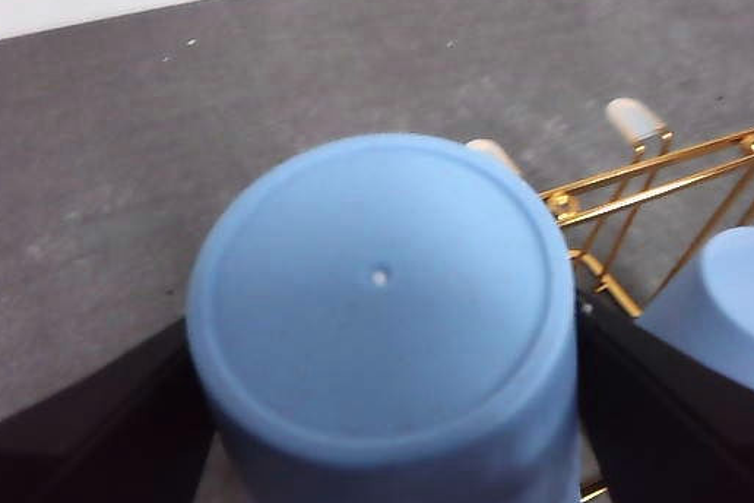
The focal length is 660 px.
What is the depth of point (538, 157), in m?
0.50
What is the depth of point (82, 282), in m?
0.40
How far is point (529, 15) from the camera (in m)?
0.62
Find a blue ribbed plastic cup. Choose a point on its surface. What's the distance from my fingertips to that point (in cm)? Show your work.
Where the fingertips would meet: at (397, 313), depth ≈ 13.3 cm
Blue ribbed plastic cup: at (382, 335), depth ≈ 8.8 cm
Ahead = object depth − fingertip depth = 8.8 − 13.3 = -4.5 cm
Right of the fingertips ≈ -0.2 cm
Down from the fingertips ≈ -0.6 cm
Distance = √(ahead² + right² + down²) = √((-4.5)² + (-0.2)² + (-0.6)²) = 4.5 cm
